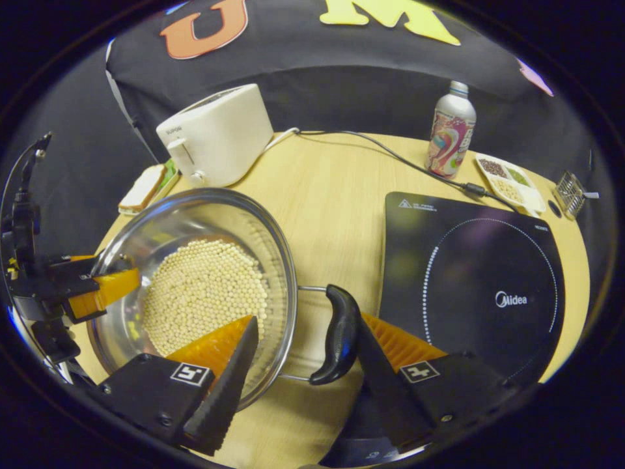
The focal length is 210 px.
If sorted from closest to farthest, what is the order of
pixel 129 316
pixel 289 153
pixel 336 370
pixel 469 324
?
pixel 336 370 → pixel 469 324 → pixel 129 316 → pixel 289 153

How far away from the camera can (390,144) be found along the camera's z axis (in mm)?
405

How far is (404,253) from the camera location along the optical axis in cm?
18.0

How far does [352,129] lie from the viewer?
1.727ft

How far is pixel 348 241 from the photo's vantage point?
266mm

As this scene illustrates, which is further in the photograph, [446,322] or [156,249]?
[156,249]

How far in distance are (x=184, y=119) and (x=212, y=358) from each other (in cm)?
36.2

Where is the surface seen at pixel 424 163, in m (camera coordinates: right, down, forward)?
(0.214, -0.153, 0.343)

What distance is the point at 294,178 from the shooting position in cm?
36.6

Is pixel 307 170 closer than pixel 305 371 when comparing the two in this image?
No

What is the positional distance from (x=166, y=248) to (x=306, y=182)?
0.250 m

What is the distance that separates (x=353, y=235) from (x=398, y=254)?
0.095 m

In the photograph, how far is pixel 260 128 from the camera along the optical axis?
409mm

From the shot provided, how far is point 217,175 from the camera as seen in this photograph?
34.7 cm

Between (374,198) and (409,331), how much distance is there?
0.226 m

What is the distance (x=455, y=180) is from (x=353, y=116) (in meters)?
0.340

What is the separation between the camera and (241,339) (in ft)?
0.340

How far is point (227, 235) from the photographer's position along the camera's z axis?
0.737 feet

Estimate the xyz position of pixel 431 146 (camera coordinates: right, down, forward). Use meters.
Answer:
(0.207, -0.172, 0.292)

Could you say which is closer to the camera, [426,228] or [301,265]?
[426,228]

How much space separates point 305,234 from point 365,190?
0.127 metres

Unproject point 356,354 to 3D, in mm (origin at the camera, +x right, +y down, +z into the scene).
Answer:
(29, 87, 114)

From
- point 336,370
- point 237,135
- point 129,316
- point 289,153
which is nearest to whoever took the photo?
point 336,370
